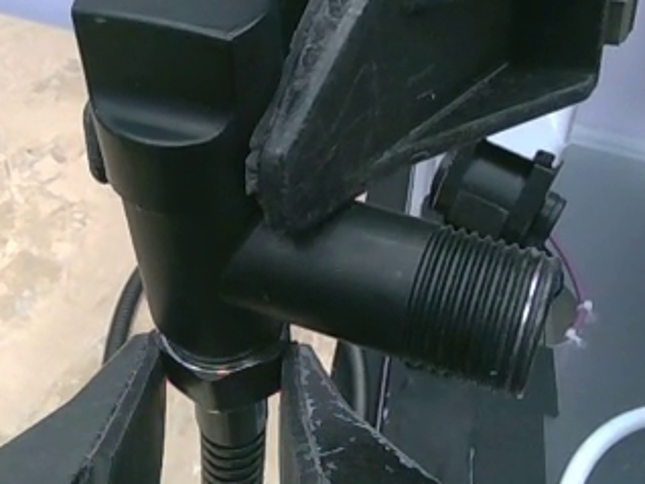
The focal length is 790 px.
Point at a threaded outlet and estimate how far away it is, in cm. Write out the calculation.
Pixel: (483, 292)
Edge pixels: (459, 373), (499, 242)
Size in pixels = sqrt((499 - 459)^2 + (373 - 242)^2) = 137 px
Real size ≈ 1.8 cm
Depth = focal length * real size / size in pixels = 790 * 1.8 / 137 = 10.4 cm
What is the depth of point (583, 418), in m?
0.561
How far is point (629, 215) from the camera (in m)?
0.748
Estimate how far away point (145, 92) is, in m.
0.097
